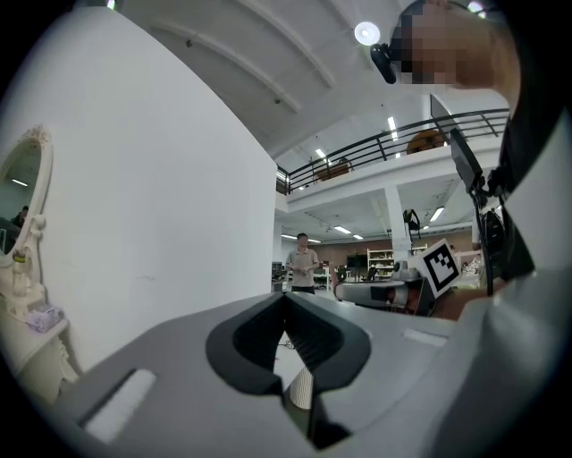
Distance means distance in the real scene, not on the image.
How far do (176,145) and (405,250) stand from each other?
2.834 metres

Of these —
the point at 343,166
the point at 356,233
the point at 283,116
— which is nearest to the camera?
the point at 343,166

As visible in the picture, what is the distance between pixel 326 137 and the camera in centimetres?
512.3

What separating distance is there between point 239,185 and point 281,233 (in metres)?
4.490

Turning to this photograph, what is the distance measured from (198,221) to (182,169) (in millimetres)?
320

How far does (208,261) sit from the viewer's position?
69.8 centimetres

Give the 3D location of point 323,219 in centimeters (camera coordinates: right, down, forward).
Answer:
(135.7, -33.5, 457.9)

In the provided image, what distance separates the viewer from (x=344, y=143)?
17.318 feet

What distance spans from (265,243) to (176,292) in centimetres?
66.6

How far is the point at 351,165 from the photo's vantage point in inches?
115.44

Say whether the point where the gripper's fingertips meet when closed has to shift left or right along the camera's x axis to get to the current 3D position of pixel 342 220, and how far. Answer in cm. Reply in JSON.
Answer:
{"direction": "right", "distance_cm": 206.2}

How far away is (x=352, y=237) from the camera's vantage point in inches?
217.34

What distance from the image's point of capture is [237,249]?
84.2 centimetres

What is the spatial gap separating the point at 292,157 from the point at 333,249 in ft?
16.010

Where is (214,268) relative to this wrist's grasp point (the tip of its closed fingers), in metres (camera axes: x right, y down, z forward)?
(-0.415, 0.177, 0.609)

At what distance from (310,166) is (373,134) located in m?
3.659

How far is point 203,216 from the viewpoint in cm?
70.7

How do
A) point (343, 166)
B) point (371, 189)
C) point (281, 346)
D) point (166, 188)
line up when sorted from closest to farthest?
point (281, 346) < point (166, 188) < point (371, 189) < point (343, 166)

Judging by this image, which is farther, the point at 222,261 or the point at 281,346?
the point at 222,261

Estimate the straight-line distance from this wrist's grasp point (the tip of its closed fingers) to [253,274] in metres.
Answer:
0.870

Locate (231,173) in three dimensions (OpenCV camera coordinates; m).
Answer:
(-0.370, -0.393, 0.869)

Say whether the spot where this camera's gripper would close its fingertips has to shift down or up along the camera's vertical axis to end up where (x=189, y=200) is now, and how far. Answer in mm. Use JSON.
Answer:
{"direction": "up", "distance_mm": 212}

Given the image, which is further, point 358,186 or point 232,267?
point 358,186

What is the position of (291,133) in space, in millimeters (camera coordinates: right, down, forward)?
(248, -3448, 4276)

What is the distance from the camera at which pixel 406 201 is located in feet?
8.864

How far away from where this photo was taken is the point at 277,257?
15.499 feet

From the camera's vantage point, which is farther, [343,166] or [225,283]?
[343,166]
